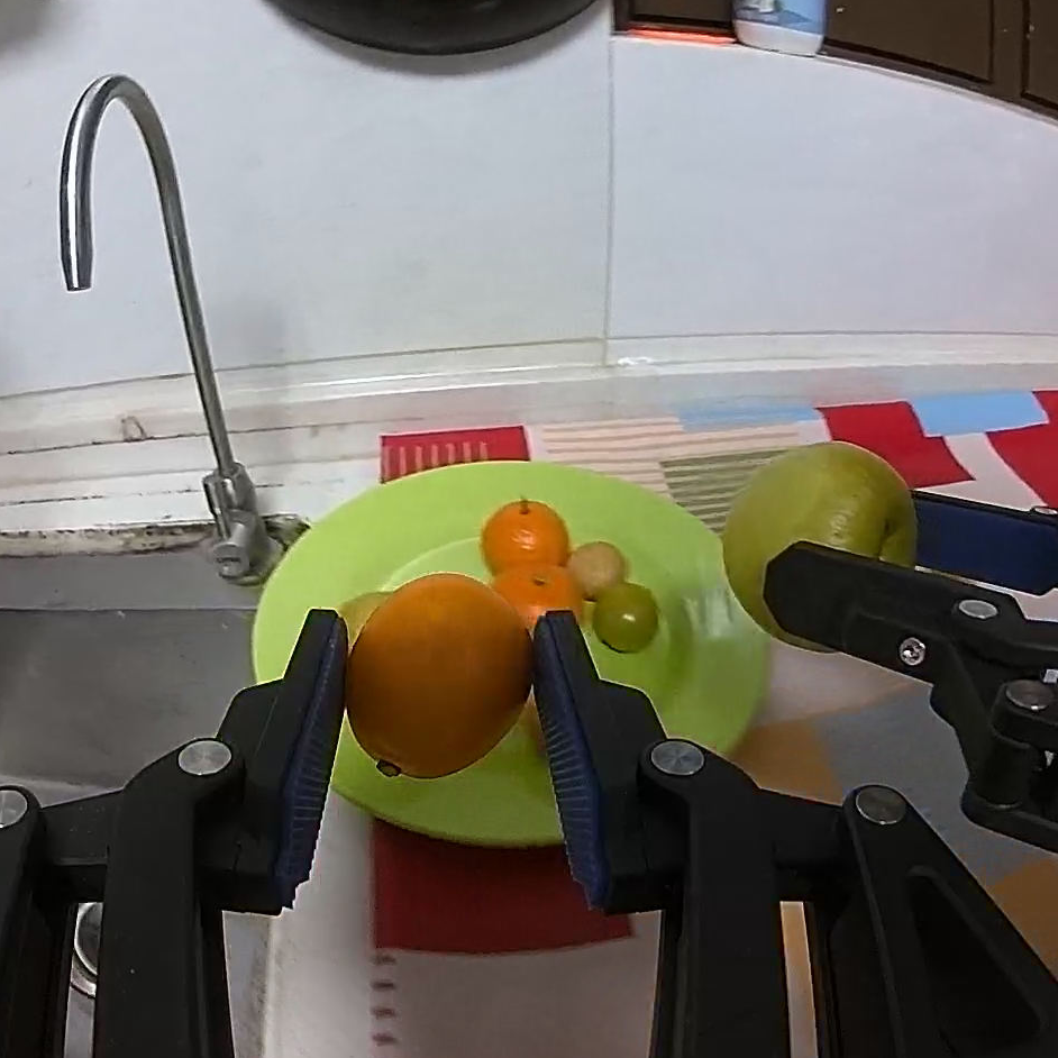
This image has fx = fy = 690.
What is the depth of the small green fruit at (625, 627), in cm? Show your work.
Physical span ≈ 3.0 cm
Opposite edges: (625, 581), (625, 653)
Span in the image = 653 − 581 = 72 px
Distance = focal length × physical span ÷ span in the image = 690 × 3.0 ÷ 72 = 28.8 cm
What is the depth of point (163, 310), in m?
0.39
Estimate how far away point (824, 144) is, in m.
0.35
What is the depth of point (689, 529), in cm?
32.1
